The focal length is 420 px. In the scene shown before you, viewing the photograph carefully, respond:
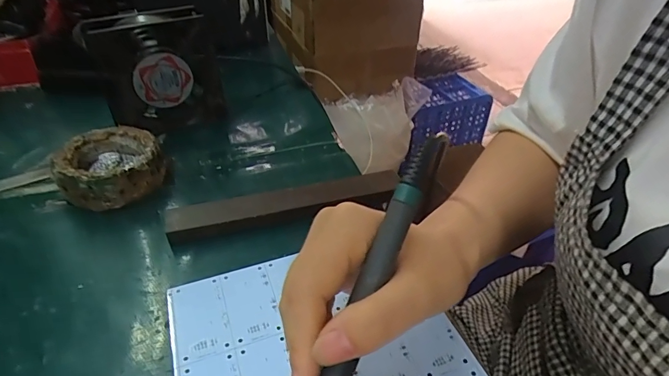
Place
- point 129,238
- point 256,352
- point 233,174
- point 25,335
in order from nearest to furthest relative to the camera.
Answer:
point 256,352 → point 25,335 → point 129,238 → point 233,174

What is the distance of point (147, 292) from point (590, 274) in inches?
11.11

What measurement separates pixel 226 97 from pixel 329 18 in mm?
446

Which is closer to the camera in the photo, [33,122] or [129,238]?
[129,238]

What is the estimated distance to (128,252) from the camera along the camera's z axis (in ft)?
1.104

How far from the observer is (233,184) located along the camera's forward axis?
40.8cm

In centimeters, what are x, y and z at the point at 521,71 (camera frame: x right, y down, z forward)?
(107.5, -67.1, 238.5)

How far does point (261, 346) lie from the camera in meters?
0.251

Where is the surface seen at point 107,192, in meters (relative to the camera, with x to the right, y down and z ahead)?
(-0.197, 0.004, 0.361)

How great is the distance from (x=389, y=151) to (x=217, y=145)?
436mm

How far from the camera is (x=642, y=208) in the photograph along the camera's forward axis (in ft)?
0.581

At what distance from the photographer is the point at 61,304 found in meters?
0.297

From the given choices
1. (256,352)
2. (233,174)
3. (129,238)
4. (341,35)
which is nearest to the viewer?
(256,352)

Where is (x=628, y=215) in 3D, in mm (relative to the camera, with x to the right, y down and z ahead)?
(128, 12, 181)

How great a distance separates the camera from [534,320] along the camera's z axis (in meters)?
0.355

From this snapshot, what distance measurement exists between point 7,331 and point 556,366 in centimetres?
37.9

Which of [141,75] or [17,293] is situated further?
[141,75]

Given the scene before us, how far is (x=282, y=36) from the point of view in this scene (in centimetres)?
107.1

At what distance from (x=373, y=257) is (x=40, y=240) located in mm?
312

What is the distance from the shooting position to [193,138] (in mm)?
474

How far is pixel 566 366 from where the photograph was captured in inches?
11.45

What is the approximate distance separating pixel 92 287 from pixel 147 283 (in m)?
0.040
